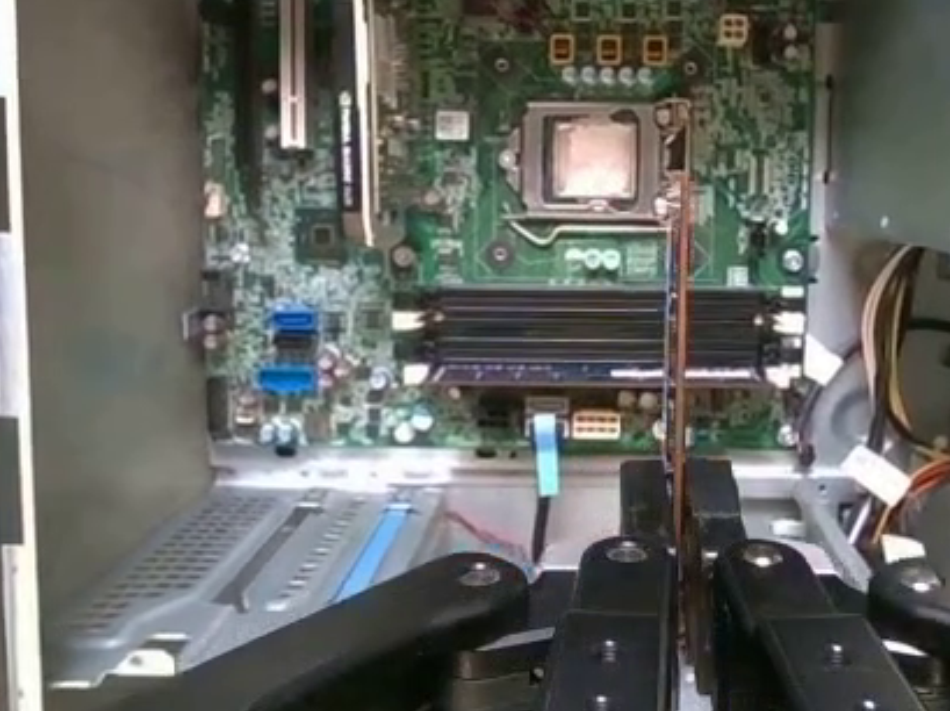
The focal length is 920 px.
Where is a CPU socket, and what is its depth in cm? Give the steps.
Position in the image: (584, 159)
Opposite edges: (507, 161), (658, 161)
Size in pixels = 658 - 507 = 151 px
Physical size ≈ 6.0 cm
Distance from the camera = focal length * physical size / size in pixels = 920 * 6.0 / 151 = 36.6 cm
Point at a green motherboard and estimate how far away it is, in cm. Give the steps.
Position in the image: (547, 15)
Opposite edges: (206, 129), (810, 132)
Size in pixels = sqrt((810 - 206)^2 + (132 - 129)^2) = 604 px
Physical size ≈ 24.2 cm
Distance from the camera = focal length * physical size / size in pixels = 920 * 24.2 / 604 = 36.9 cm
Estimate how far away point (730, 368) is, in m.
0.367
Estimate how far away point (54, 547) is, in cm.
26.9
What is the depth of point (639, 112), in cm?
36.3
